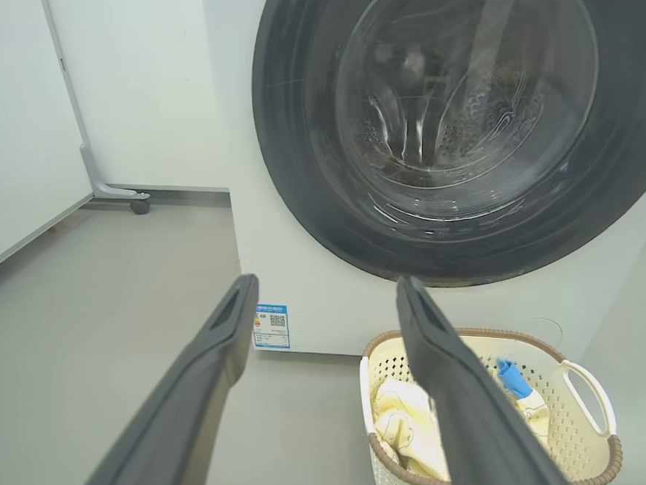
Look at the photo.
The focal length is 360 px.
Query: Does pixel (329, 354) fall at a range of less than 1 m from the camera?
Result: Yes
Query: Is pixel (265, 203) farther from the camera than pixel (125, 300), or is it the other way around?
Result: Pixel (125, 300)
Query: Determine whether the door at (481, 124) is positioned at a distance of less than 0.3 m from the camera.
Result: No
